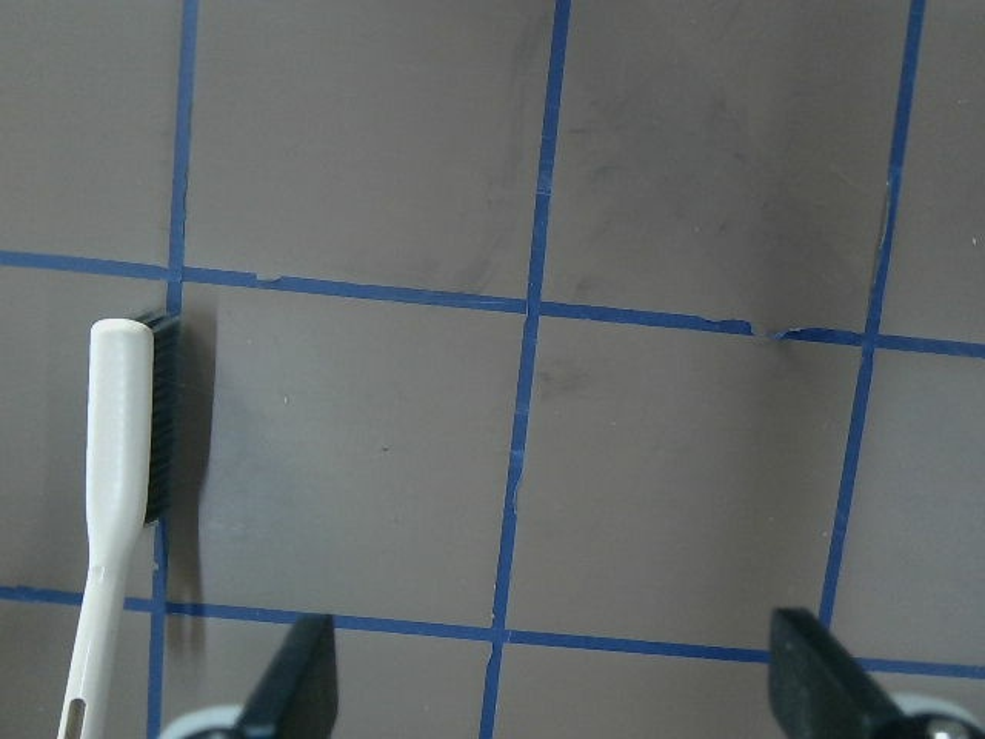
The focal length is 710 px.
Q: Report the brush handle near <120, 345>'s offset above or below the gripper's aim line in the end effector's frame.
A: up: 47 mm
Q: need to line the fingers up with the brush handle near <120, 345>, which way, left or right?
A: left
Q: How far does the hand have to reach forward to get level with the brush handle near <120, 345>?
A: about 279 mm
